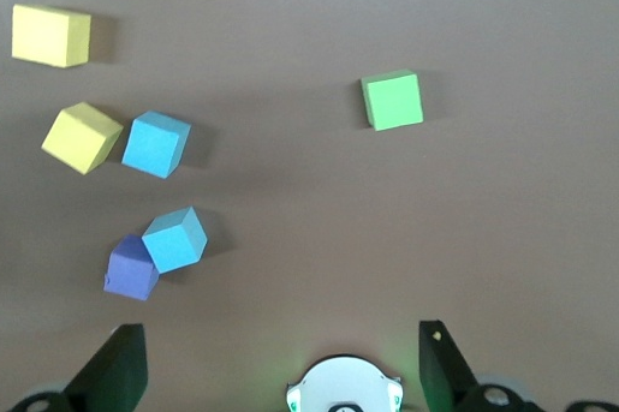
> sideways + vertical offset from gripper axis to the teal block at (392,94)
right by 10.8cm; up by 9.1cm
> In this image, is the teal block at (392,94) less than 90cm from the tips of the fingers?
yes
